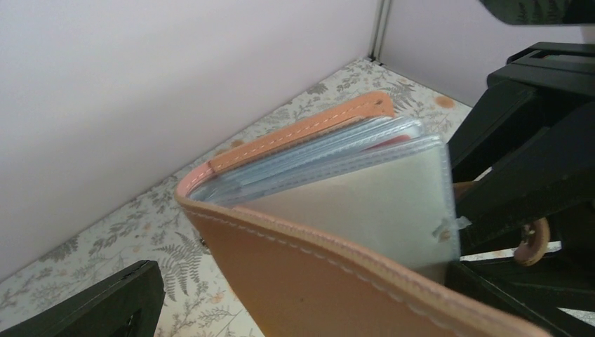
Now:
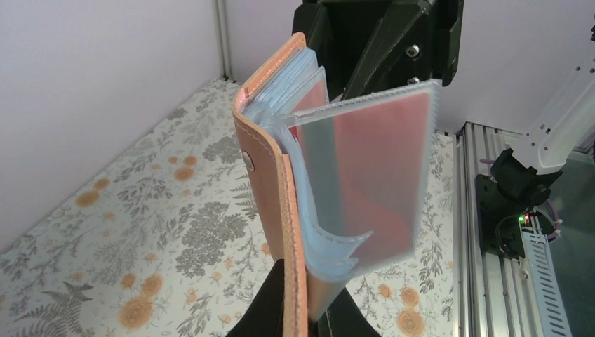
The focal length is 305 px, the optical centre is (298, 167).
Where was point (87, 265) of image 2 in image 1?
hidden
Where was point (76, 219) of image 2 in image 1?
hidden
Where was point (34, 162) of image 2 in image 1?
[191, 113]
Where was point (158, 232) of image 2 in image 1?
hidden
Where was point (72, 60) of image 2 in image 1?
[243, 23]
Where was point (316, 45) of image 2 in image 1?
moved
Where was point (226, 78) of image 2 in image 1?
[372, 59]
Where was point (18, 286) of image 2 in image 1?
[160, 219]
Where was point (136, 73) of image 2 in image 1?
[292, 42]
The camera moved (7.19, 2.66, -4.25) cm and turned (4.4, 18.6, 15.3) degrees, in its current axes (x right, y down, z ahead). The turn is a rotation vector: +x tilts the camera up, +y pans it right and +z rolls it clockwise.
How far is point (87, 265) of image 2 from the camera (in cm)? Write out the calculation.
Same point in image 1: hidden, so can't triangulate
Estimated depth ≈ 48.2 cm
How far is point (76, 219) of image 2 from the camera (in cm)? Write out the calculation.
Same point in image 1: hidden, so can't triangulate
Estimated depth ≈ 54.3 cm
